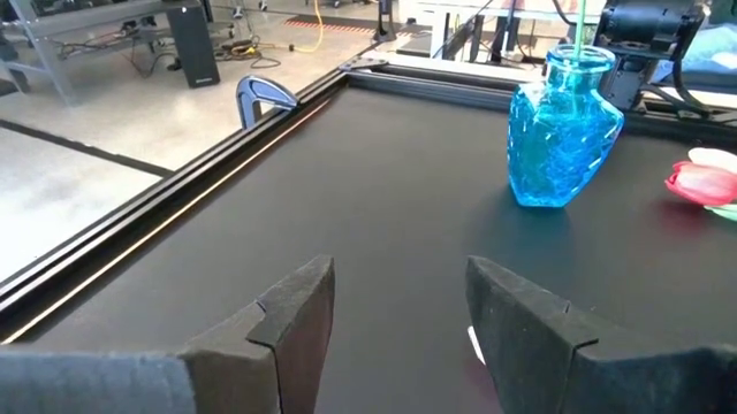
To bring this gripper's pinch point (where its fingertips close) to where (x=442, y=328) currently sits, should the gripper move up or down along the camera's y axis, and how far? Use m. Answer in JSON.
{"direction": "down", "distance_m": 0.055}

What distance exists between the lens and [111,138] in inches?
93.43

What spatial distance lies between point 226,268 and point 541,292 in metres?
0.244

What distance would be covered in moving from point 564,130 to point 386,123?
0.762 feet

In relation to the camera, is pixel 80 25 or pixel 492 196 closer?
pixel 492 196

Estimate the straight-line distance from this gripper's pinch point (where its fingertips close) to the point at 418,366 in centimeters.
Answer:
12.7

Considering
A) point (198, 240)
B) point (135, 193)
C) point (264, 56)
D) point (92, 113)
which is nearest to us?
point (198, 240)

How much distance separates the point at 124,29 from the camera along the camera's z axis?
11.400ft

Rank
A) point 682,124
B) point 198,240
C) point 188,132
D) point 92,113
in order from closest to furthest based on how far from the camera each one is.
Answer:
point 198,240
point 682,124
point 188,132
point 92,113

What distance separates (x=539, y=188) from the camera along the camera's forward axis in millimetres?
312

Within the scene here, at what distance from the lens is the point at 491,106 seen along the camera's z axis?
0.499 metres

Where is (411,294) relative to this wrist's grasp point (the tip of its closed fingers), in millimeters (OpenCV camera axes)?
(18, 39, 145)

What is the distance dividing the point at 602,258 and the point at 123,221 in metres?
0.376

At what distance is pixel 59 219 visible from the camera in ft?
5.677

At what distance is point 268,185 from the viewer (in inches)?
14.18

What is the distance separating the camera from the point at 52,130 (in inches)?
97.05

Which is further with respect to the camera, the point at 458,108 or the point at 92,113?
the point at 92,113

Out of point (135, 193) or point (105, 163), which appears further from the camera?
point (105, 163)

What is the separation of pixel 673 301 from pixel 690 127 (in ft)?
0.938

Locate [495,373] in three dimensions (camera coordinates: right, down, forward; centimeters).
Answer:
(2.9, 3.8, 8.6)

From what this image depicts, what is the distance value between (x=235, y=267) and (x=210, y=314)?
0.043m

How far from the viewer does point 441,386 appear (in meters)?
0.204

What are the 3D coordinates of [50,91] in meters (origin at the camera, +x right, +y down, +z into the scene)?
(-2.608, -0.967, 2.998)

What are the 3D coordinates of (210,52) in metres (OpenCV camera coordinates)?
(-1.314, -1.293, 3.028)

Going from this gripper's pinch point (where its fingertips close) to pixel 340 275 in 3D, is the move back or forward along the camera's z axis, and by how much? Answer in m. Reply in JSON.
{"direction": "forward", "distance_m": 0.160}

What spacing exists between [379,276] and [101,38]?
4272mm

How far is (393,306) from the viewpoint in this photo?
24.8cm
